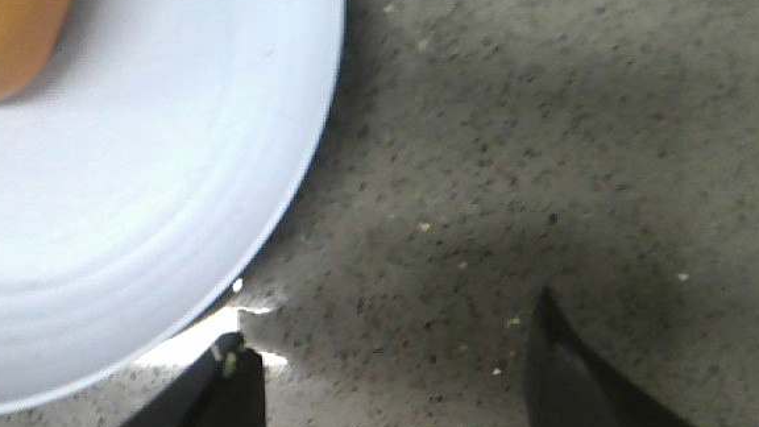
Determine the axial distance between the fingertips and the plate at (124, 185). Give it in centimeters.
10.5 cm

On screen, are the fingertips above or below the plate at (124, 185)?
Below

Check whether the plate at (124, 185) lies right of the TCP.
No

